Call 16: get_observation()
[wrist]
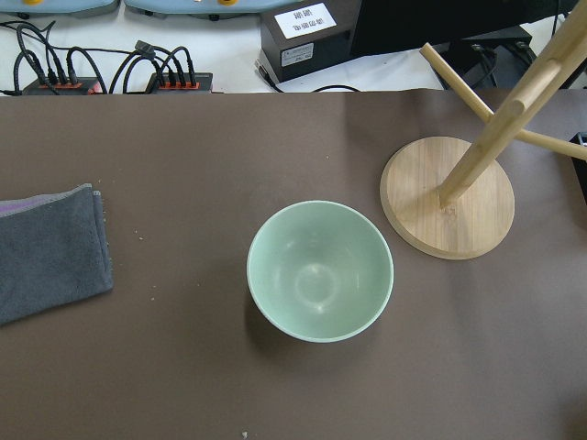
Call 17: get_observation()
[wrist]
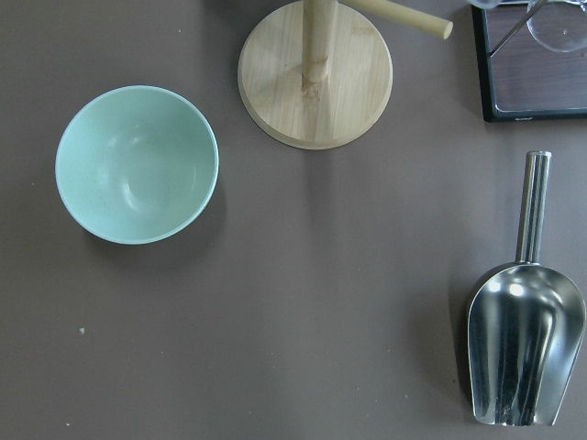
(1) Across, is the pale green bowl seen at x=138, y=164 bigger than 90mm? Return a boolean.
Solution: true
